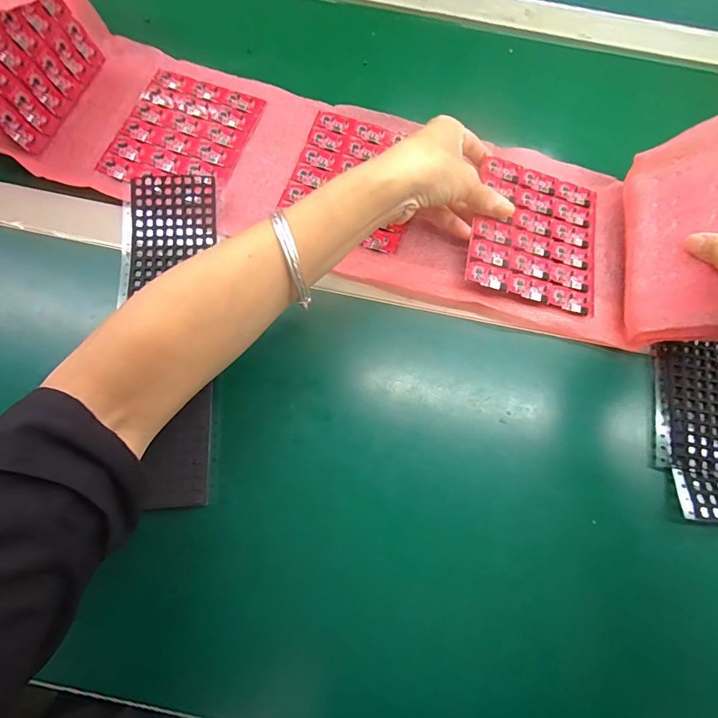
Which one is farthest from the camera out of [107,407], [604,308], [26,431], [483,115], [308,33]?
[483,115]

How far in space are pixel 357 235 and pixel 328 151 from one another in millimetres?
153

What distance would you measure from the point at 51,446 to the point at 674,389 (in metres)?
0.408

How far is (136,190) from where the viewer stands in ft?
1.099

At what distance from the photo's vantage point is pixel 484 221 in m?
0.341

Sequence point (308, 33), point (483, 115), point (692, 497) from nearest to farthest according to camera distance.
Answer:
point (692, 497), point (308, 33), point (483, 115)

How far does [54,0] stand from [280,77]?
0.196 metres

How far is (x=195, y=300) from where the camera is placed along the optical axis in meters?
0.222

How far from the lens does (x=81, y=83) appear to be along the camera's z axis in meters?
0.378

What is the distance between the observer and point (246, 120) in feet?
1.254

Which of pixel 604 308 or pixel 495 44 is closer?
pixel 604 308

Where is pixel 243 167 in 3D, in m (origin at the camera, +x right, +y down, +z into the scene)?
(-0.106, -0.176, 0.371)

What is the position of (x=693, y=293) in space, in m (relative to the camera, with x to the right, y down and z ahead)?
(0.240, -0.047, 0.289)

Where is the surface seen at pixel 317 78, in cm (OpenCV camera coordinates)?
(-4.5, -30.4, 43.7)

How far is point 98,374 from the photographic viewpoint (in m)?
0.209

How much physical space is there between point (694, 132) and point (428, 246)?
222 millimetres

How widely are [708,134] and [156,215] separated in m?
0.445

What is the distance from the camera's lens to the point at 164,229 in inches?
13.29

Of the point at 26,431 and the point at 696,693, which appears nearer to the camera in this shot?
the point at 26,431

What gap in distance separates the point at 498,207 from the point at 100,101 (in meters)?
0.381

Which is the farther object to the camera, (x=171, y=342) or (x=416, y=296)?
(x=416, y=296)

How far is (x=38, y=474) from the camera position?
0.179 m

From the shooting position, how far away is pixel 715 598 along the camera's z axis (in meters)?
0.299
